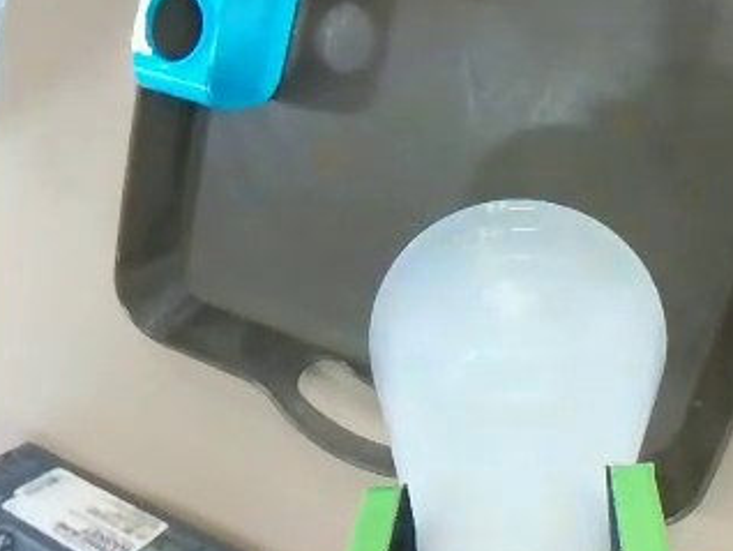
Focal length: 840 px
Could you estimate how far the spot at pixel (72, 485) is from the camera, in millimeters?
It's about 468 mm away.

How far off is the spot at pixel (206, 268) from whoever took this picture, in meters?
I'd estimate 0.407 m.

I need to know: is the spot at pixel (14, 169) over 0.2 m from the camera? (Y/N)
Y

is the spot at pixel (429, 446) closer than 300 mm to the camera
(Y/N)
Y

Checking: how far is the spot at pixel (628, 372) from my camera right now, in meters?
It's 0.179 m away.

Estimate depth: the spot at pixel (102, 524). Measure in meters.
The depth is 0.441 m.

